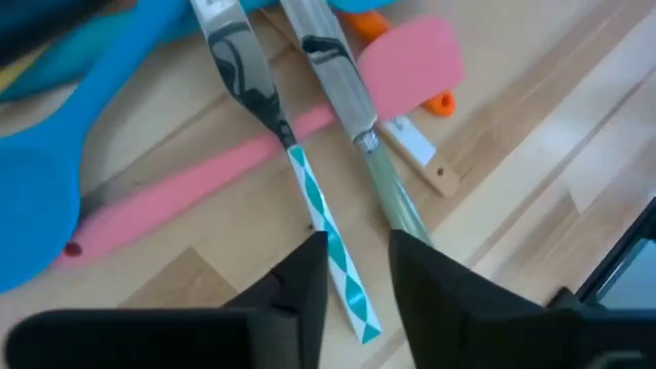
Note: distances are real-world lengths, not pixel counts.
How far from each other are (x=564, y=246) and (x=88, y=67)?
310mm

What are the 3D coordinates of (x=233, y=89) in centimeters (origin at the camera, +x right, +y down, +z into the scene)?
(-3.7, -3.8, 12.7)

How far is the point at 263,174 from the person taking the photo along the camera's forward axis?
0.159 metres

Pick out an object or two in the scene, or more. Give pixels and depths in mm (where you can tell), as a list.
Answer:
- green-handled knife (378, 174): 167 mm
- teal-patterned knife (334, 238)

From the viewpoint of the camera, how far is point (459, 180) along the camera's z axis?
20.1 centimetres

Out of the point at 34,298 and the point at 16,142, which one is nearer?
the point at 16,142

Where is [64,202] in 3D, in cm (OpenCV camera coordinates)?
(-9.7, 0.5, 11.9)

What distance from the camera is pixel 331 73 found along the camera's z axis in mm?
145

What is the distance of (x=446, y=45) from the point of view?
6.54 inches

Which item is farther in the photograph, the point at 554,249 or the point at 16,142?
the point at 554,249

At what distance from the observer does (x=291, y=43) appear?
0.505 ft

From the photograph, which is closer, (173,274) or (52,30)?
(52,30)

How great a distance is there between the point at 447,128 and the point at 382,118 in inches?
2.03

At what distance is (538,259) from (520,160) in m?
0.079

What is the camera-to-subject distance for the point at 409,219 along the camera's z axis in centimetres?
18.0

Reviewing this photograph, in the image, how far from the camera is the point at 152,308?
149mm

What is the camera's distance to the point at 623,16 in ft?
0.784

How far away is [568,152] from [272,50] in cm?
22.0
